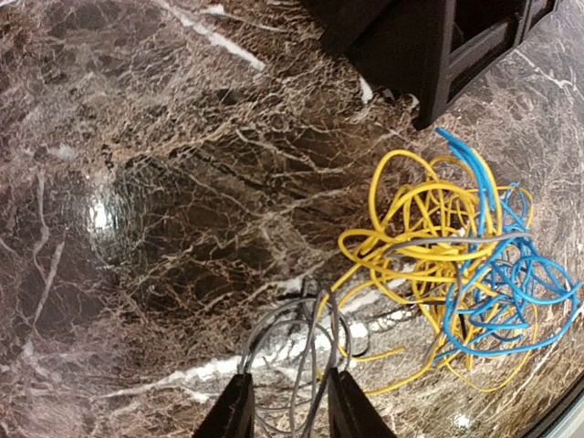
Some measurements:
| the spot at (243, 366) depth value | 134 mm. |
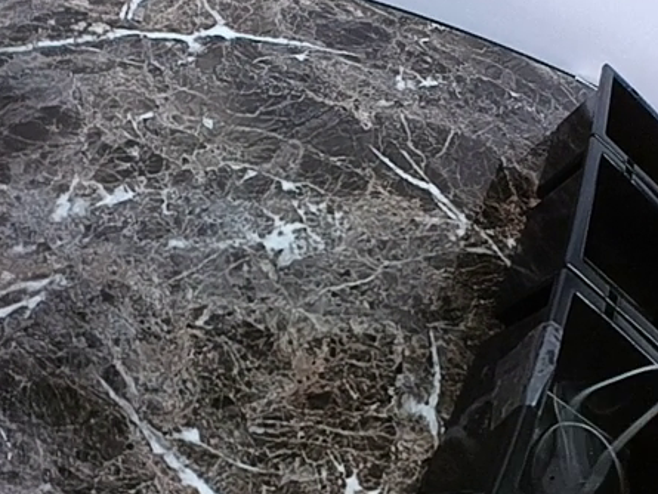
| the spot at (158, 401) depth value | 209 mm. |
